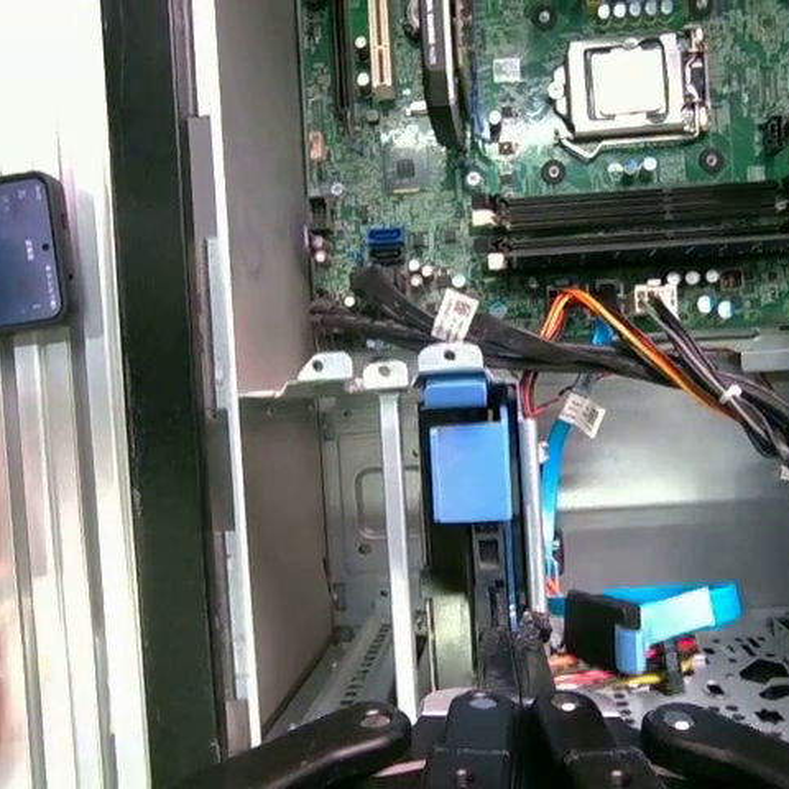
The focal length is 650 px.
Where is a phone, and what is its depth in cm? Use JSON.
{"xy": [4, 253], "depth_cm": 33.3}
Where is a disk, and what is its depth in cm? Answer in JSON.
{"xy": [474, 467], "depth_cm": 17.6}
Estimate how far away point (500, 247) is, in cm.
29.9
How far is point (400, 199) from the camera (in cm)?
31.6
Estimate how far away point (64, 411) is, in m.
0.346
